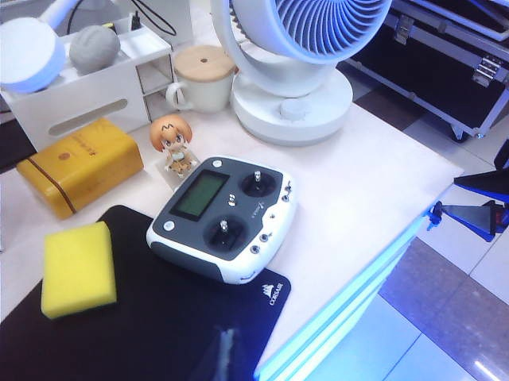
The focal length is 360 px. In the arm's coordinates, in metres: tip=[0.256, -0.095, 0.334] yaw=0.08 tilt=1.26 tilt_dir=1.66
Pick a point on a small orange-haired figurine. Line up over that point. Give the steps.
Small orange-haired figurine: at (173, 142)
Going straight down, the gripper lands: below the picture
Error right in the picture ≈ -0.117 m
Error up in the picture ≈ 0.344 m
Picture right, in the arm's axes = (cos(yaw), sin(yaw)) = (cos(0.08), sin(0.08)) = (0.997, 0.080)
Picture up, in the arm's axes = (-sin(yaw), cos(yaw)) = (-0.080, 0.997)
Move = error right × picture right + error up × picture up = -0.117 × (0.997, 0.080) + 0.344 × (-0.080, 0.997) = (-0.144, 0.334) m
Target = tip + move = (0.256, -0.095) + (-0.144, 0.334) = (0.112, 0.239) m
Length of the move = √((-0.144)² + 0.334²) = 0.364 m
Lined up before the move (within 0.02 m)? 0.364 ≥ 0.02, so no
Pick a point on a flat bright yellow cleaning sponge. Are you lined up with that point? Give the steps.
Flat bright yellow cleaning sponge: at (76, 269)
Going straight down, the gripper lands: below the picture
Error right in the picture ≈ -0.204 m
Error up in the picture ≈ 0.175 m
Picture right, in the arm's axes = (cos(yaw), sin(yaw)) = (cos(0.08), sin(0.08)) = (0.997, 0.080)
Picture up, in the arm's axes = (-sin(yaw), cos(yaw)) = (-0.080, 0.997)
Move = error right × picture right + error up × picture up = -0.204 × (0.997, 0.080) + 0.175 × (-0.080, 0.997) = (-0.217, 0.158) m
Target = tip + move = (0.256, -0.095) + (-0.217, 0.158) = (0.039, 0.063) m
Length of the move = √((-0.217)² + 0.158²) = 0.268 m
Lined up (within 0.02 m)? 0.268 ≥ 0.02, so no
